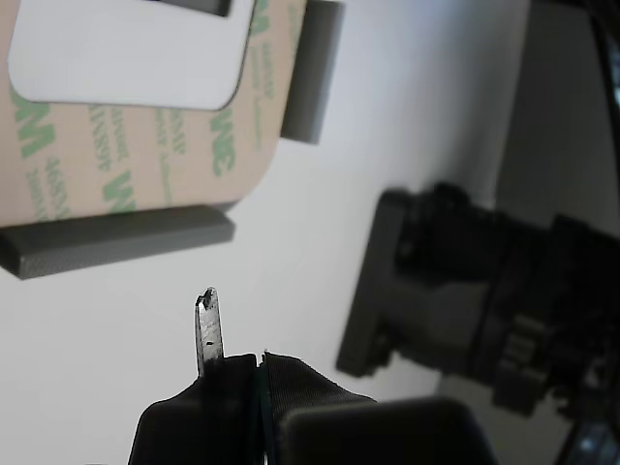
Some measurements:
Guess how far point 10,179 is from the lens.
A: 147 mm B: 263 mm
=> A
Which is the far one, point 91,43 or point 298,14?
A: point 298,14 B: point 91,43
=> A
ok so point 293,174 and point 234,120, which one is further away from the camera in this shot
A: point 293,174 B: point 234,120
=> A
